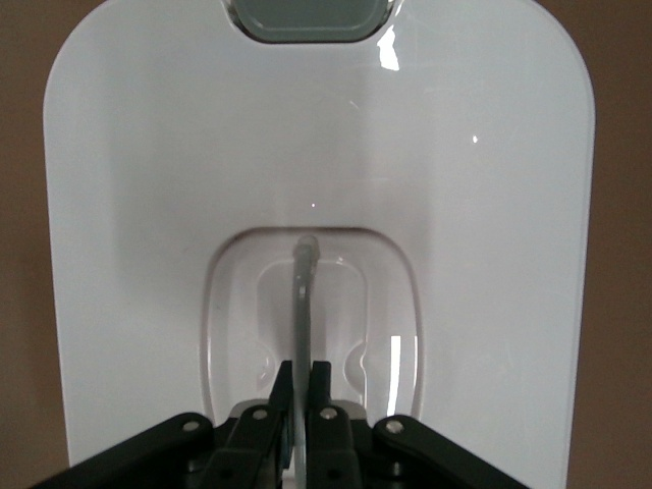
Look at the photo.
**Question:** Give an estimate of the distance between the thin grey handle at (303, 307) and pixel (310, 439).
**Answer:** approximately 0.056 m

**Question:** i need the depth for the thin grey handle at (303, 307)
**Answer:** approximately 0.154 m

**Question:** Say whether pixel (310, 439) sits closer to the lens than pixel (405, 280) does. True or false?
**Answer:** true

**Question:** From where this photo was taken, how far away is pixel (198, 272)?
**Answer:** approximately 0.170 m

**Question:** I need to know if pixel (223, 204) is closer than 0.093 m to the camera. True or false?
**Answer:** false

